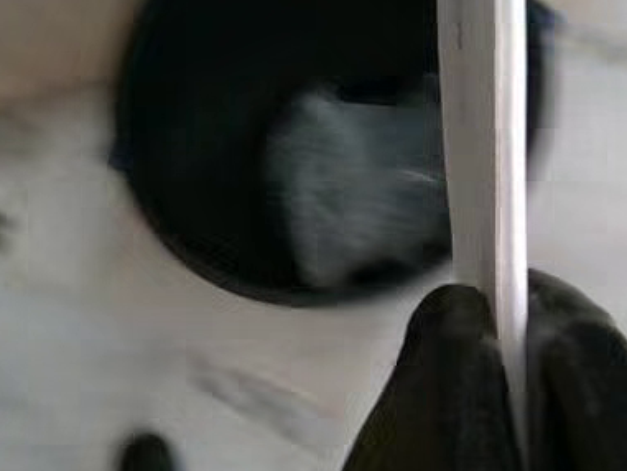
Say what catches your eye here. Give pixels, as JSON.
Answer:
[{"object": "flat white card", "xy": [476, 78]}]

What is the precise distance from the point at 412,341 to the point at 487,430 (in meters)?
0.016

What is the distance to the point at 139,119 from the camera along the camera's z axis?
49.1 cm

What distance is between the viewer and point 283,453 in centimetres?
69.7

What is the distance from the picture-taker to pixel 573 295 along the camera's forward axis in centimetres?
7.6

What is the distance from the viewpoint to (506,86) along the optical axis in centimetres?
7.5

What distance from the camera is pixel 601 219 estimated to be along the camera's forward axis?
66.3 centimetres

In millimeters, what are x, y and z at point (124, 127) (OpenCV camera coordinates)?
(-127, -72, 471)

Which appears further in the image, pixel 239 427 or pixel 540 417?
pixel 239 427

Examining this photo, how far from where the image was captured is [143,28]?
1.566 feet

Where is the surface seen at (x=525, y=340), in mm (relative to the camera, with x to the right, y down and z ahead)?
(24, 12, 73)

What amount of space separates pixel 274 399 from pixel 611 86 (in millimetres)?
487

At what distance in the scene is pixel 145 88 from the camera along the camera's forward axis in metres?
0.498

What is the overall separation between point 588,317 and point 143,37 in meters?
0.456

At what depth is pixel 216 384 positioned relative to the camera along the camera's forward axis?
0.726 metres
